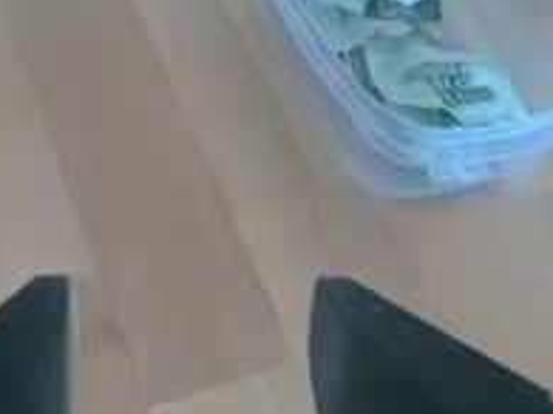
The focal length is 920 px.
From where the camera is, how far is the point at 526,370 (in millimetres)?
285

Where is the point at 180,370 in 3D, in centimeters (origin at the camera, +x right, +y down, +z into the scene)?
(-2.9, 4.7, 26.7)

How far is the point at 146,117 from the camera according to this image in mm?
313

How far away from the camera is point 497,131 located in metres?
0.274

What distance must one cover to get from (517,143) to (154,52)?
0.421 ft

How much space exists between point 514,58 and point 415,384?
282 millimetres

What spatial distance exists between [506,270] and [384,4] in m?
0.106

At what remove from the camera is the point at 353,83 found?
0.984ft

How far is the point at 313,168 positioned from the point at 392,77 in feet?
0.136

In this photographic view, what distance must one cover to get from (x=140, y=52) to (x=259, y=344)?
0.388ft

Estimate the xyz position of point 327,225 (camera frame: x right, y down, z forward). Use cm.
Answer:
(1.5, 0.6, 30.1)

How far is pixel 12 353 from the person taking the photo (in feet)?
0.261

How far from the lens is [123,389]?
0.260m

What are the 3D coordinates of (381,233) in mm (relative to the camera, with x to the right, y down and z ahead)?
(31, 8, 303)

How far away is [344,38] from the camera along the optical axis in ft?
1.077

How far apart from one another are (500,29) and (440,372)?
28.9 centimetres

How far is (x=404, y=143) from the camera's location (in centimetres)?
28.8

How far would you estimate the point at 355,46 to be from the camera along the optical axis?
0.327 metres
